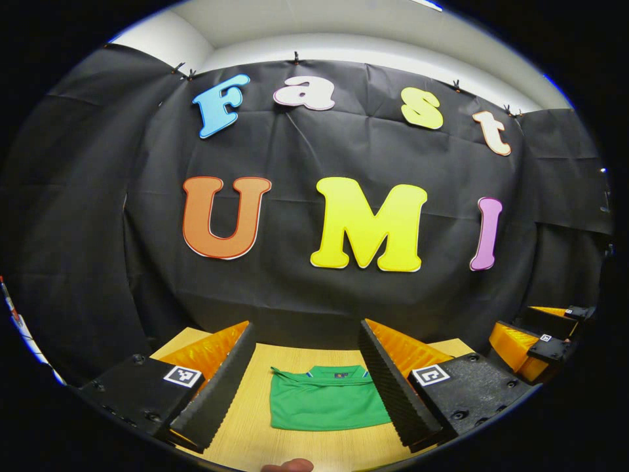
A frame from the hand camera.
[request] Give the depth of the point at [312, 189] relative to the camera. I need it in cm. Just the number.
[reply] 60.7
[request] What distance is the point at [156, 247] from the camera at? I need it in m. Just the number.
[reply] 0.569
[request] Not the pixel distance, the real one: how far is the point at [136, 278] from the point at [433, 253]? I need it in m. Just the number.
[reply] 1.040
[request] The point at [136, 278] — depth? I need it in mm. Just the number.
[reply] 546
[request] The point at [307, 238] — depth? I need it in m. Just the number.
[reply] 0.607
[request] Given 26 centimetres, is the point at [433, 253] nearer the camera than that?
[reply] No.
